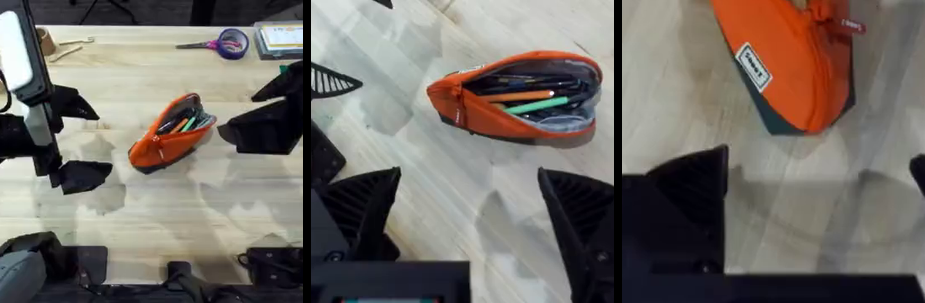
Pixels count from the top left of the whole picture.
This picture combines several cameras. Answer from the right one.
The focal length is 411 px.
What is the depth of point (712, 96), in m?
0.367
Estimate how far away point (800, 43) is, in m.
0.276
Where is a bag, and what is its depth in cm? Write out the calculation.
Position in the image: (778, 37)
Edges: (725, 36), (848, 6)
Size in pixels = √((848 − 725)² + (36 − 6)²) = 127 px
Physical size ≈ 9.7 cm
Depth = focal length × physical size ÷ size in pixels = 411 × 9.7 ÷ 127 = 31.4 cm
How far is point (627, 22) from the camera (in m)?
0.390
